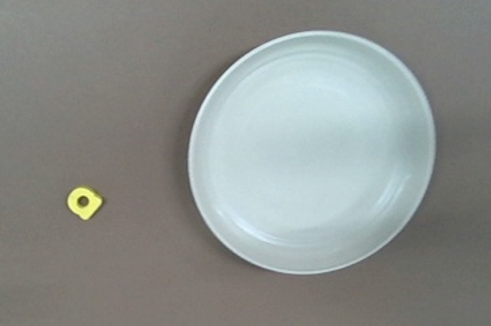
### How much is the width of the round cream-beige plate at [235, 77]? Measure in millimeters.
199

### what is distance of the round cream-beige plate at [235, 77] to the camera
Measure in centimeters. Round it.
41

